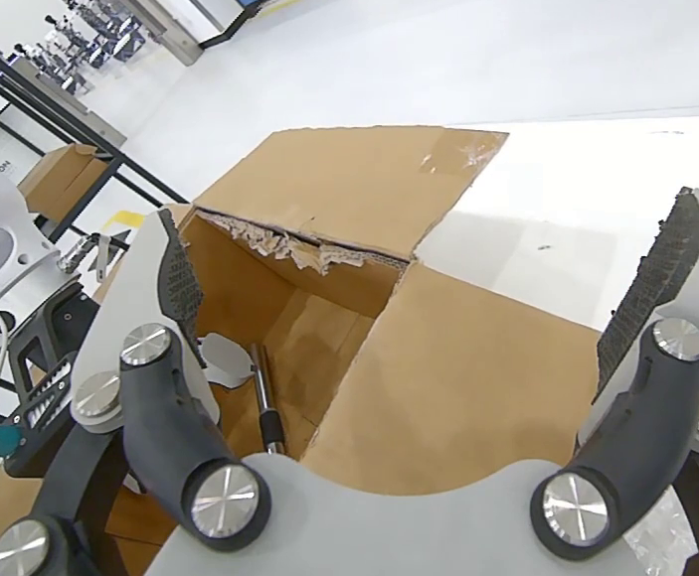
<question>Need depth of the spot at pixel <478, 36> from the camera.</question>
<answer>1.77 metres</answer>
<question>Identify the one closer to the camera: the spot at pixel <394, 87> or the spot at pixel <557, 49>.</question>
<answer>the spot at pixel <557, 49></answer>
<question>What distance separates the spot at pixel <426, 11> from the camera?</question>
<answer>2.18 metres</answer>
